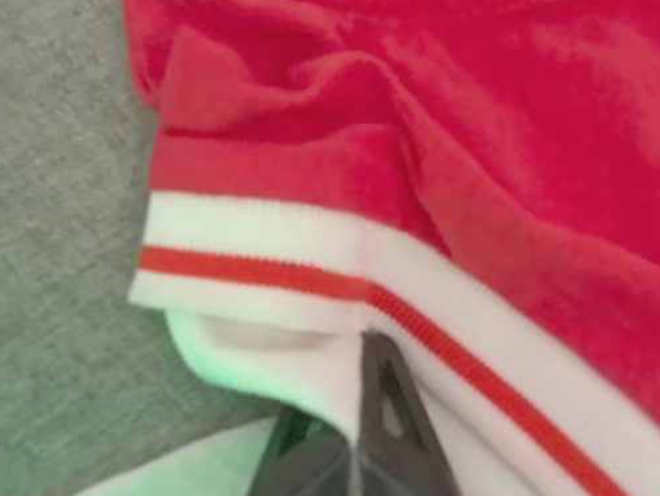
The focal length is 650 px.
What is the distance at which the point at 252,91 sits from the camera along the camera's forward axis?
10.5 centimetres

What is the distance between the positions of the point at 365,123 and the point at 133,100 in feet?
0.134

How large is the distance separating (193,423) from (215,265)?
24mm

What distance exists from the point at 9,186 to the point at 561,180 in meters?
0.091

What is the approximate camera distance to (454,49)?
11.5cm

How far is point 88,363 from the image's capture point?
101mm

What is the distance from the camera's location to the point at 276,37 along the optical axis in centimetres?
11.2

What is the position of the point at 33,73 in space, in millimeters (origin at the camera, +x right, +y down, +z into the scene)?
(-51, -30, 114)

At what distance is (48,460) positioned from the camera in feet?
0.317

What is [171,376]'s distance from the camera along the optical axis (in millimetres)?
102

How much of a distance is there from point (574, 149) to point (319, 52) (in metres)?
0.047

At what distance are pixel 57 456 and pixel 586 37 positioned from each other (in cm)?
11.2

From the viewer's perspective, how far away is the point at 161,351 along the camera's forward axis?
10.3 centimetres

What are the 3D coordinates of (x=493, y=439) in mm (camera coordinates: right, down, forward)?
(22, 26, 88)

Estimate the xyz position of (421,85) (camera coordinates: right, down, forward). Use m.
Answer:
(0.016, -0.028, 0.111)

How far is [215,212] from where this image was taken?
96 mm

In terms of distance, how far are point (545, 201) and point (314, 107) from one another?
4.1cm

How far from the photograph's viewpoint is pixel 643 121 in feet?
0.365
